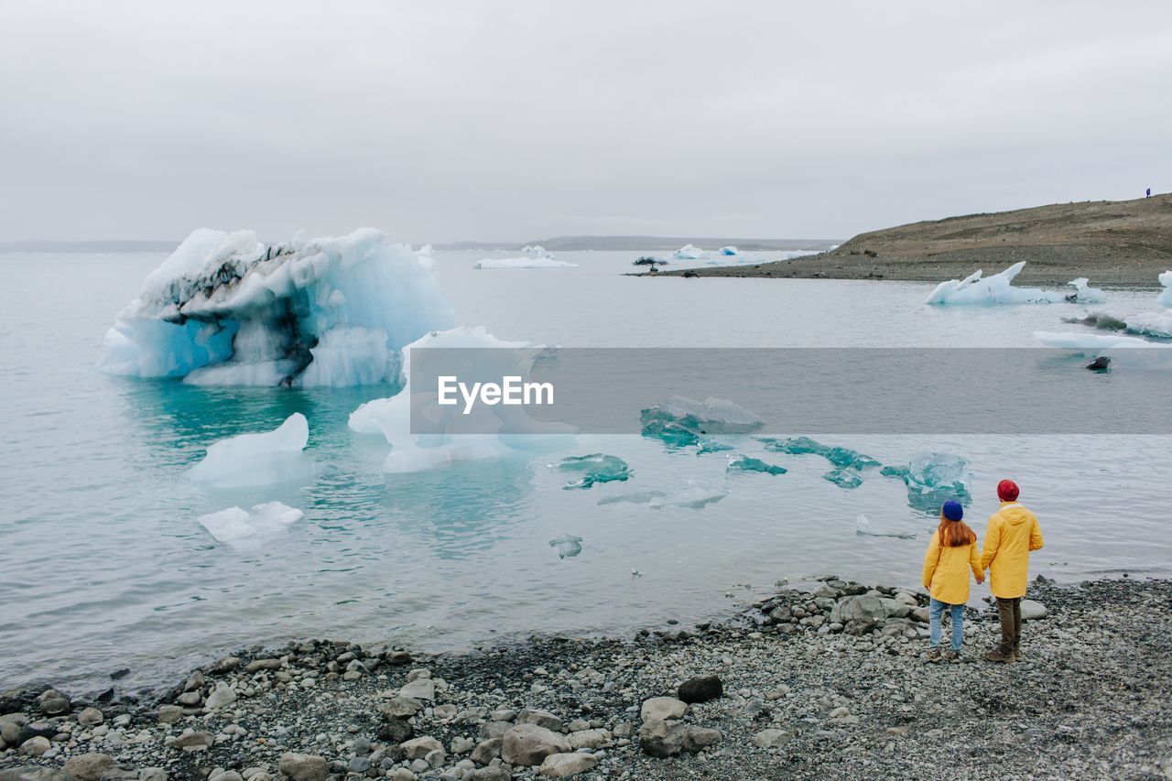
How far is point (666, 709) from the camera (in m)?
5.918
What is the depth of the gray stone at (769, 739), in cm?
550.0
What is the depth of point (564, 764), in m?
5.223
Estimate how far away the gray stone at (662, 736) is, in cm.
542.6
